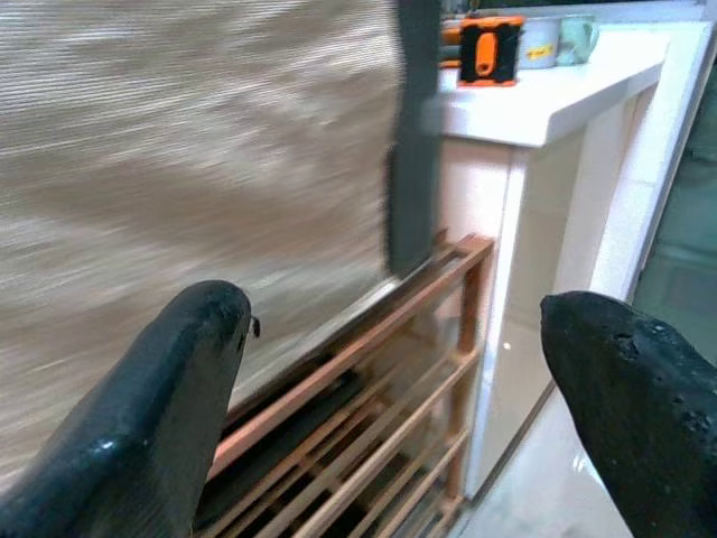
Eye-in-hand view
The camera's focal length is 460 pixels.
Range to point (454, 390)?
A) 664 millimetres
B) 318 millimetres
A
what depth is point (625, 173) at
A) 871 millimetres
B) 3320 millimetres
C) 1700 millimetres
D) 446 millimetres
A
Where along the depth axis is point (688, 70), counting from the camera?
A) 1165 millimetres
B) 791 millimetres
B
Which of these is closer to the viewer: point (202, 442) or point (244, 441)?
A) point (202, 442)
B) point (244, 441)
A
